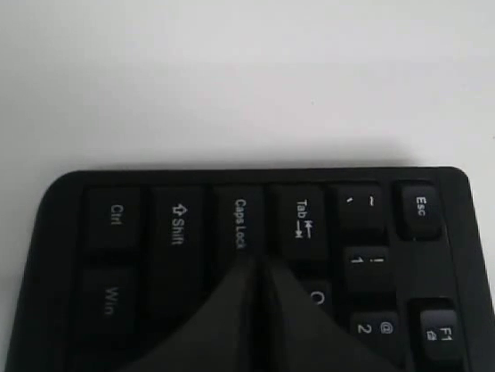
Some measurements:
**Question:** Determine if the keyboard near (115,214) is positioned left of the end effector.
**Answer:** Yes.

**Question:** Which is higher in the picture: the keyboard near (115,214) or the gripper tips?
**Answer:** The keyboard near (115,214).

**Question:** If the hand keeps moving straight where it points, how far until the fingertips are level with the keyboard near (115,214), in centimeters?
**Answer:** 2.1 centimeters.

